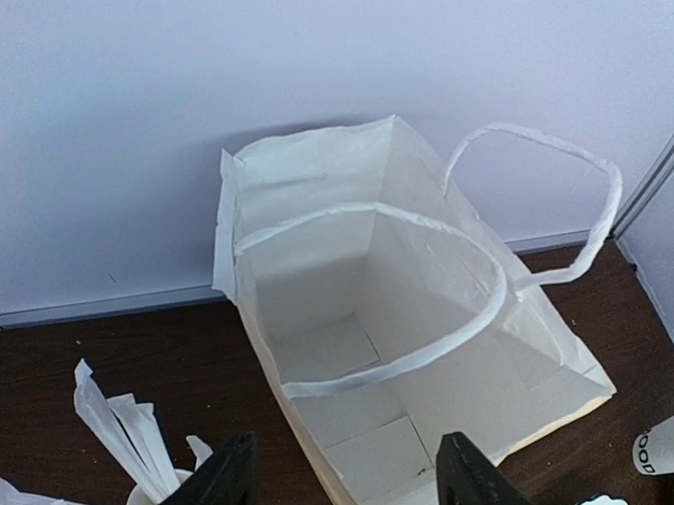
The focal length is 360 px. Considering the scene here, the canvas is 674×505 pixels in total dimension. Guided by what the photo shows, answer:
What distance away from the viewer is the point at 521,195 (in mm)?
461

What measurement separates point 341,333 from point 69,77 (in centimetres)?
38.8

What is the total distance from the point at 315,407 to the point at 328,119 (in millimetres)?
293

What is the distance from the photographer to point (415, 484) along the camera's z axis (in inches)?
12.20

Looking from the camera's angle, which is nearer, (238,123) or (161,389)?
(238,123)

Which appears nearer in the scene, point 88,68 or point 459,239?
point 459,239

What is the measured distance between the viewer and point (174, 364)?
1.254 ft

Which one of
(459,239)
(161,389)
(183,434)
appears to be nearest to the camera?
(459,239)

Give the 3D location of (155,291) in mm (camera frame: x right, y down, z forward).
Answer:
(-248, 52, 450)

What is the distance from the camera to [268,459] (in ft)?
1.069

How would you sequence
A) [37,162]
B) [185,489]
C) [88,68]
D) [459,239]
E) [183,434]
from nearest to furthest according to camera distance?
[185,489]
[459,239]
[88,68]
[37,162]
[183,434]

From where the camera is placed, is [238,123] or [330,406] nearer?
[238,123]

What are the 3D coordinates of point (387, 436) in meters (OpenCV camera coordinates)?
(0.052, 0.193, 0.342)

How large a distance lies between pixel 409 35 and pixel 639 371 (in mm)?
552

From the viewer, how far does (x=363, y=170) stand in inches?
9.91

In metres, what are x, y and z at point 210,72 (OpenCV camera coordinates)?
(-0.103, -0.146, 0.257)

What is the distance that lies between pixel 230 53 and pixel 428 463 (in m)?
0.424

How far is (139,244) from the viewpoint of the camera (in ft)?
1.249

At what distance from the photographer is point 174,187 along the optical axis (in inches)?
13.27

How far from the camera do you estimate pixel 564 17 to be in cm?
25.8

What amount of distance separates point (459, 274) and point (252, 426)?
0.901 feet

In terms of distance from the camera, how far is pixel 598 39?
0.910 ft

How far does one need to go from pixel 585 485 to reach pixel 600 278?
340mm
